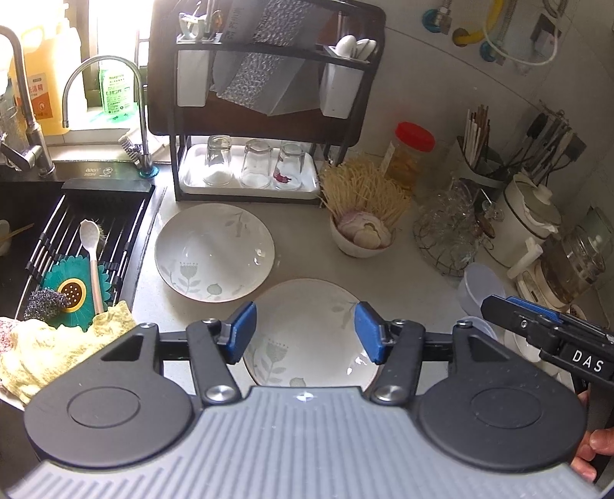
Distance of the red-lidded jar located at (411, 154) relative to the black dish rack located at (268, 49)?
Approximately 37.3 centimetres.
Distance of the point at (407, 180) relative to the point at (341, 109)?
Approximately 27.6 centimetres.
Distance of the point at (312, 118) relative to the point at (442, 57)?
Approximately 32.6 centimetres.
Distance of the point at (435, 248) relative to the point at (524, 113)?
Approximately 49.9 centimetres.
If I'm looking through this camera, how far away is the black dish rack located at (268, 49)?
Approximately 31.8 centimetres.
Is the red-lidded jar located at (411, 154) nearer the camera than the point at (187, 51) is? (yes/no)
No.
